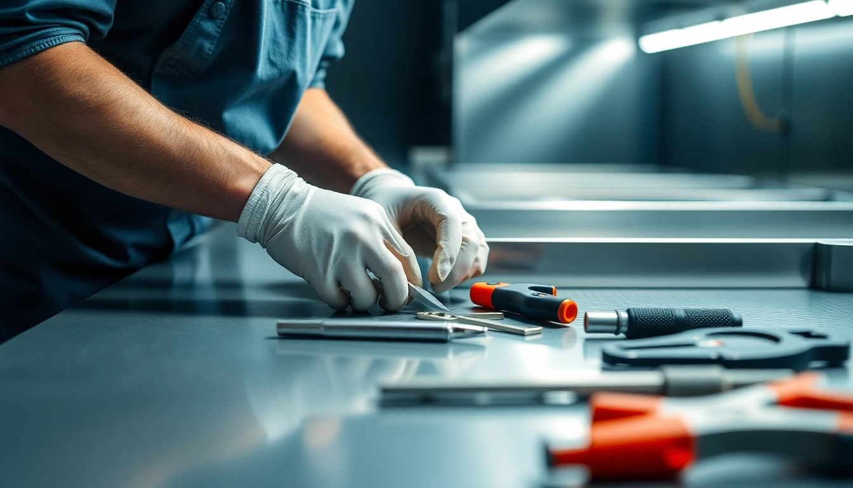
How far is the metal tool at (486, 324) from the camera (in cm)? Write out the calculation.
Edge pixels: (415, 313), (541, 332)
Real span across the line of sight ≈ 14.6 cm
Span in the image = √((541 - 415)² + (332 - 313)²) = 127 px
Focal length ≈ 700 px
Depth = focal length × real span / span in the image = 700 × 14.6 / 127 = 80.5 cm
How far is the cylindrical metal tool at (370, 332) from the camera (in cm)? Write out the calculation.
Edge pixels: (277, 328), (486, 332)
Real span across the line of sight ≈ 22.2 cm
Span in the image = √((486 - 277)² + (332 - 328)²) = 209 px
Depth = focal length × real span / span in the image = 700 × 22.2 / 209 = 74.4 cm
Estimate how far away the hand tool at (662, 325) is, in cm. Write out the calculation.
Edge pixels: (584, 323), (741, 323)
Real span across the line of sight ≈ 16.6 cm
Span in the image = 741 - 584 = 157 px
Depth = focal length × real span / span in the image = 700 × 16.6 / 157 = 74.0 cm
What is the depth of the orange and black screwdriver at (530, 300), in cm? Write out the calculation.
Edge pixels: (470, 292), (577, 307)
Real span across the line of sight ≈ 13.0 cm
Span in the image = √((577 - 470)² + (307 - 292)²) = 108 px
Depth = focal length × real span / span in the image = 700 × 13.0 / 108 = 84.3 cm
